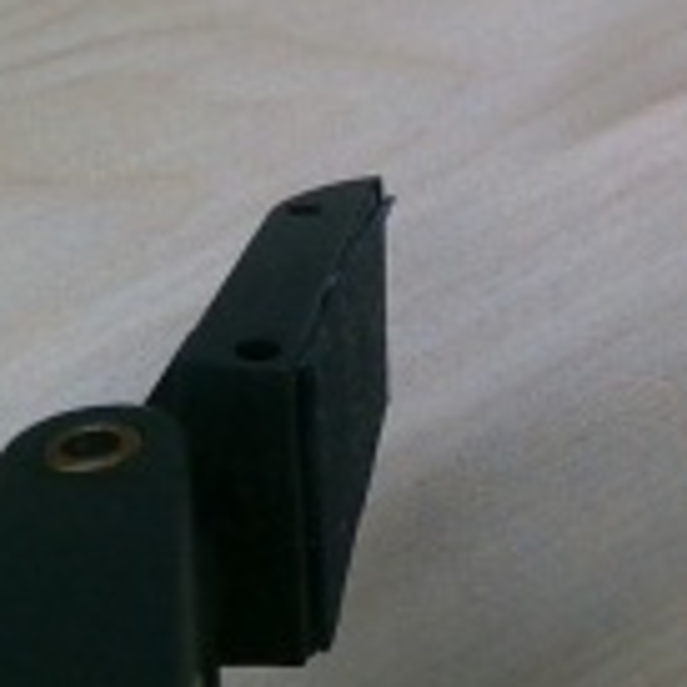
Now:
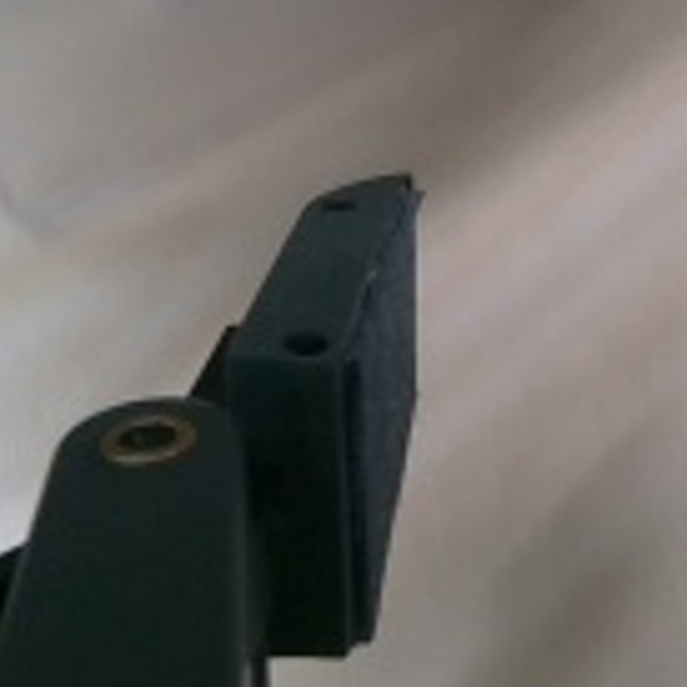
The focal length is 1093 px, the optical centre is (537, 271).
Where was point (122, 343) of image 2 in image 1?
out of view
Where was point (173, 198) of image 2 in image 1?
out of view
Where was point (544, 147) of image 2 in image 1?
out of view
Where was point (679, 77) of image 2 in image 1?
out of view
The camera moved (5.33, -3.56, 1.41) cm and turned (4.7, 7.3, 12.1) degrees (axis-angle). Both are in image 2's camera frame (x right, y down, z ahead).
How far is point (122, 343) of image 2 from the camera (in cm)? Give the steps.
Same point in image 1: out of view, so can't triangulate
Depth ≈ 15.2 cm
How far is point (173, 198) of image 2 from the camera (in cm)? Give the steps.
Same point in image 1: out of view, so can't triangulate
Depth ≈ 16.7 cm
